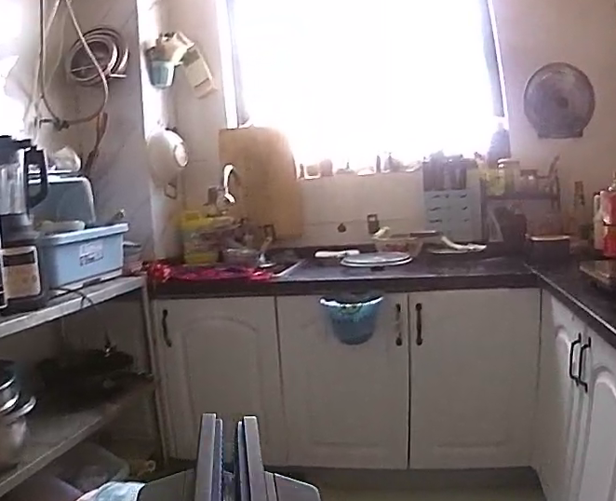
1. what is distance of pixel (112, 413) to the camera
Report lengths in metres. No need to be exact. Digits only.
1.6
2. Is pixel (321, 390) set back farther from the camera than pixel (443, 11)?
No.
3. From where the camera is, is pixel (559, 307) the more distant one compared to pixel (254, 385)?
No.
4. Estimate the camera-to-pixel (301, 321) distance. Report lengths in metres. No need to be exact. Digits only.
1.8
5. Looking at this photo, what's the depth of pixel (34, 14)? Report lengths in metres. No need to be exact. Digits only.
1.8
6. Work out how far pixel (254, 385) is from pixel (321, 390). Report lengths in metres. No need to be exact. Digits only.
0.2
